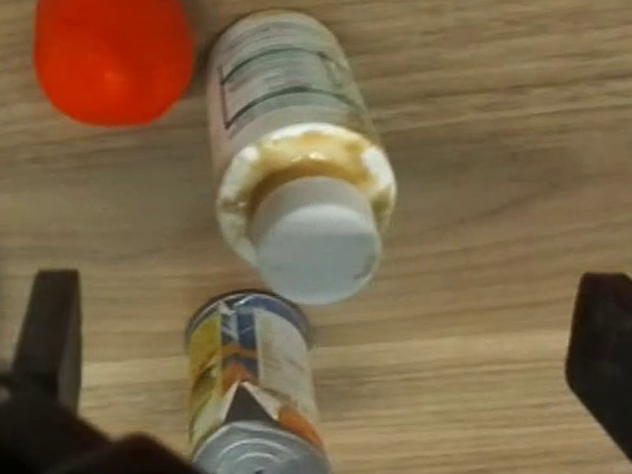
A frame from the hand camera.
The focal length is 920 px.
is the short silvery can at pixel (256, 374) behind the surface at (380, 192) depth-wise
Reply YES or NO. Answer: YES
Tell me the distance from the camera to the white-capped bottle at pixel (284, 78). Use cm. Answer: around 22.8cm
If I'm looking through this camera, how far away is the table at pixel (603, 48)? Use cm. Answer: around 29.0cm
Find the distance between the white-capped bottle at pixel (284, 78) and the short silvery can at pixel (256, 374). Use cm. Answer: around 10.4cm
